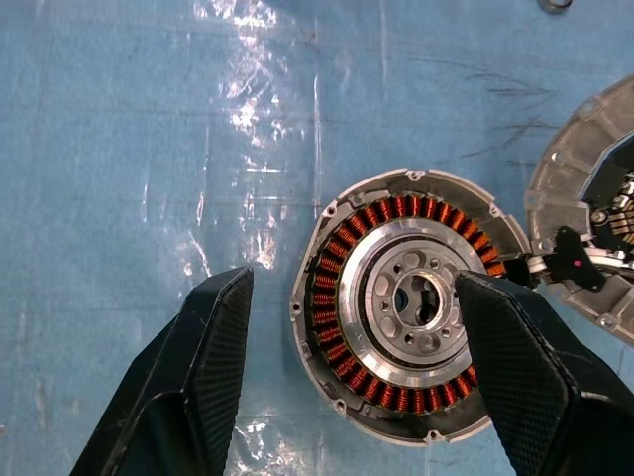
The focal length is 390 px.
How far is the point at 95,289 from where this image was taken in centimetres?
14.3

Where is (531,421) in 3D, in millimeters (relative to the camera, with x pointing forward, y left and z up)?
(69, -39, -32)

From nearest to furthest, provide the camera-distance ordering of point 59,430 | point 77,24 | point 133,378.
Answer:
point 133,378, point 59,430, point 77,24

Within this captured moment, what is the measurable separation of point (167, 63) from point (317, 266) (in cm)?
10.5

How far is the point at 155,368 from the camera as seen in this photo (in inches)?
2.51

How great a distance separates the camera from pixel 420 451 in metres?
0.155

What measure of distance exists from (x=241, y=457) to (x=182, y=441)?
0.307 ft

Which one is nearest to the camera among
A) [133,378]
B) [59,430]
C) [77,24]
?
[133,378]

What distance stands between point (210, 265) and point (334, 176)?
6.3 centimetres

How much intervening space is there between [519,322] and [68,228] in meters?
0.149

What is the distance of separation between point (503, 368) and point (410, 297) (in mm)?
59

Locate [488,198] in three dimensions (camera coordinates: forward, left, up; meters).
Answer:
(0.140, -0.064, 0.015)

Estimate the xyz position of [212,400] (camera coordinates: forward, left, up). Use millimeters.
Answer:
(70, 18, -29)

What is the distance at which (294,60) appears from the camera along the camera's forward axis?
0.171 metres

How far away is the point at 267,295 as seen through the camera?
0.153m

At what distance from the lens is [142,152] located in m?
0.153

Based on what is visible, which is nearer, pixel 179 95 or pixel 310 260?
pixel 310 260

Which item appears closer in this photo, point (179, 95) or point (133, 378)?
point (133, 378)

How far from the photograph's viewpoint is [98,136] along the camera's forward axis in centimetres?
15.2

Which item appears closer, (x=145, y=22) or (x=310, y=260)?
(x=310, y=260)

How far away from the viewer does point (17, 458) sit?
13.1 cm

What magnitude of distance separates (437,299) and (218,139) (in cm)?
10.5

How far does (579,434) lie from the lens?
0.060 metres
